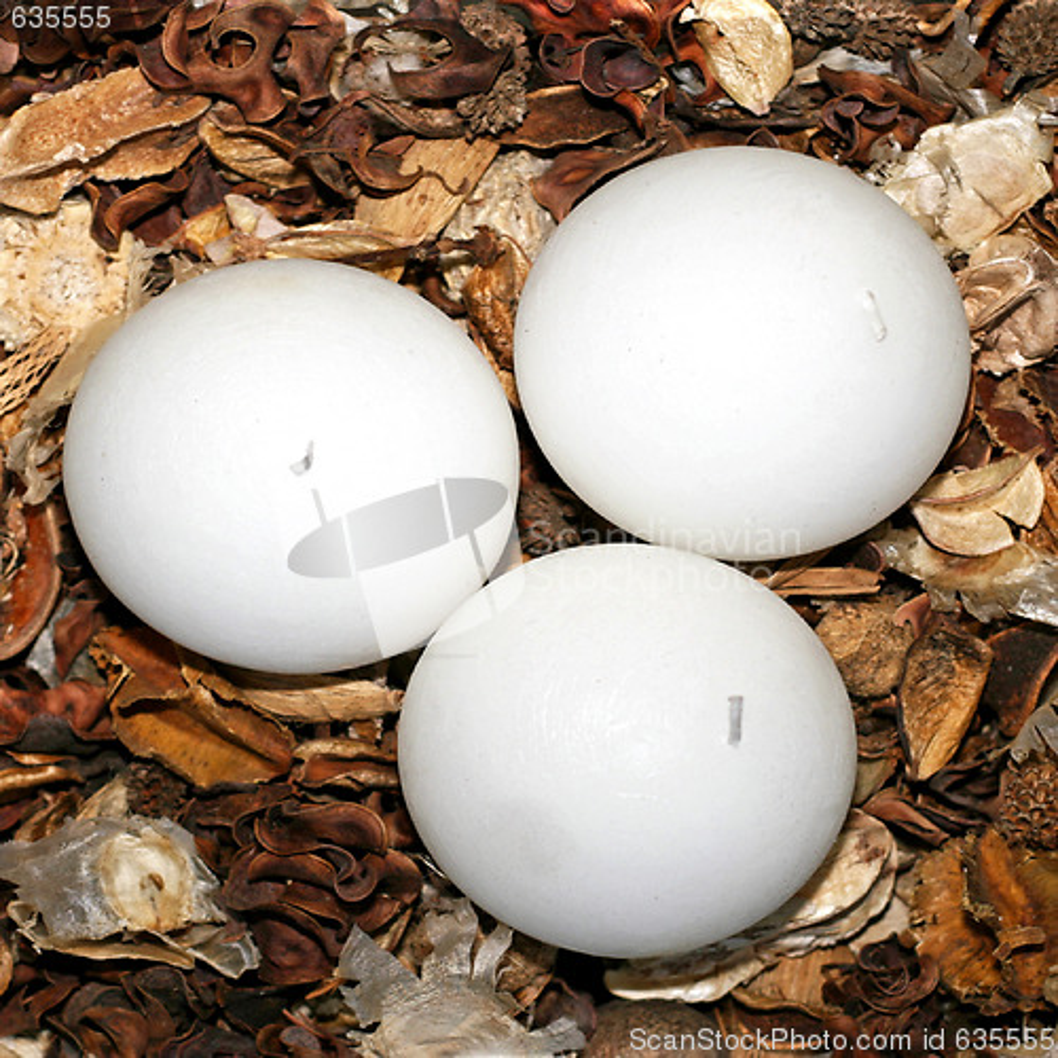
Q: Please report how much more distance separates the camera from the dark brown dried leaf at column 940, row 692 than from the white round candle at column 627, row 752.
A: 0.048 metres.
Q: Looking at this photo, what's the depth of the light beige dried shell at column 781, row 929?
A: 0.372 metres.
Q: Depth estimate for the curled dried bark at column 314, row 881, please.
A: 0.364 metres.
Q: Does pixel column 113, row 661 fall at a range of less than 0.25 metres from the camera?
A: No.
